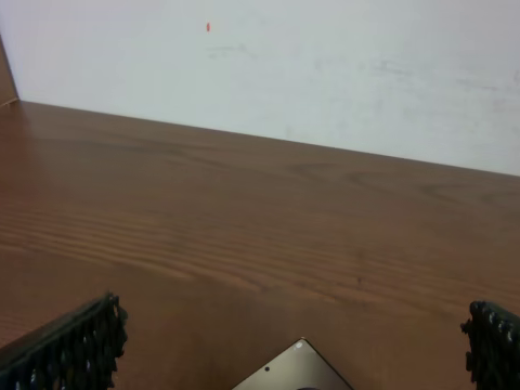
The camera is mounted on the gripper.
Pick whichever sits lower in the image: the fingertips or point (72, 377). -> point (72, 377)
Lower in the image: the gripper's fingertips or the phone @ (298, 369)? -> the phone @ (298, 369)
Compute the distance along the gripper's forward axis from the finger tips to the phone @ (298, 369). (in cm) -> 9.8 cm
